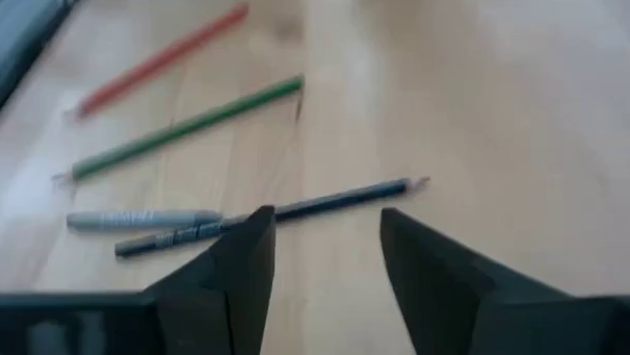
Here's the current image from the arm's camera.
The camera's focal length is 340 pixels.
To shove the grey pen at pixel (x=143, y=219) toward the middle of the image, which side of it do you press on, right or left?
Left
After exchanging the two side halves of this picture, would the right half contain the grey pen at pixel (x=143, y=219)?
Yes
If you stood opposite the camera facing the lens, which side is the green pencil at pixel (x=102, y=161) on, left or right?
Right
